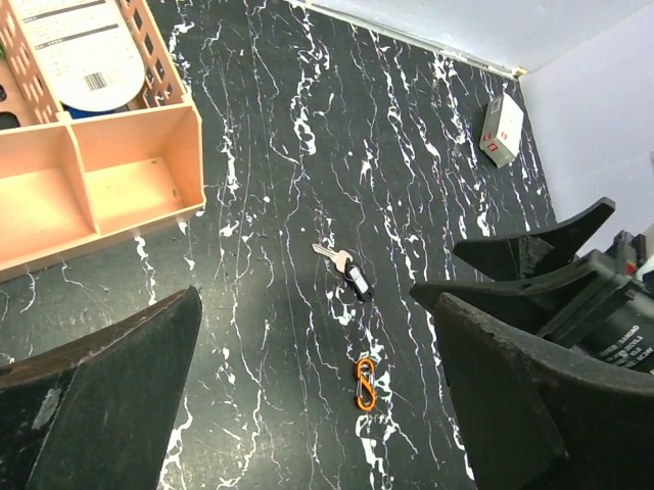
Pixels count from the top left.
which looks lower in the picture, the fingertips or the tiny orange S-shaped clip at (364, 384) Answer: the tiny orange S-shaped clip at (364, 384)
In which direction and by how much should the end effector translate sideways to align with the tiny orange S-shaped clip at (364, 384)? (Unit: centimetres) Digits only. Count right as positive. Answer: 4.7
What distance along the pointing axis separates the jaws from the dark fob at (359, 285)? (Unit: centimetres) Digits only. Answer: 17.0
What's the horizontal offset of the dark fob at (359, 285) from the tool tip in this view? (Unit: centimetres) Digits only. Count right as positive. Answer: 4.4
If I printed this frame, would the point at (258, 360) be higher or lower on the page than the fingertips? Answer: lower
